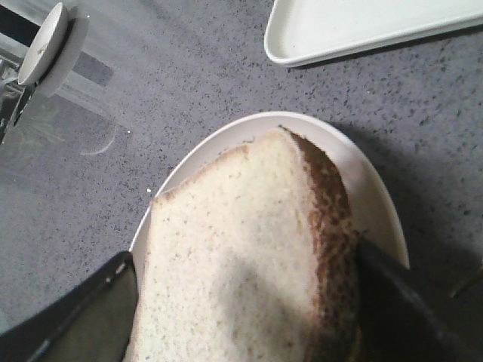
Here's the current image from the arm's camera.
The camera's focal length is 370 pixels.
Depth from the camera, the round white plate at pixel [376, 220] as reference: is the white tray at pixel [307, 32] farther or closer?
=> farther
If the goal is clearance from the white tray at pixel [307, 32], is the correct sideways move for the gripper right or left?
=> left
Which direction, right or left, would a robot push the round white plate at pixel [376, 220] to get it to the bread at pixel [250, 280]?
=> left
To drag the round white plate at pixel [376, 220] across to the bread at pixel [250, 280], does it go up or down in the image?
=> down
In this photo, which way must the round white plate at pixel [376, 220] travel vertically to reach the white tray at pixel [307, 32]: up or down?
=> up
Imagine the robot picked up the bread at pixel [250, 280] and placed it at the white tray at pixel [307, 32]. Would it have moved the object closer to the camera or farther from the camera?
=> farther
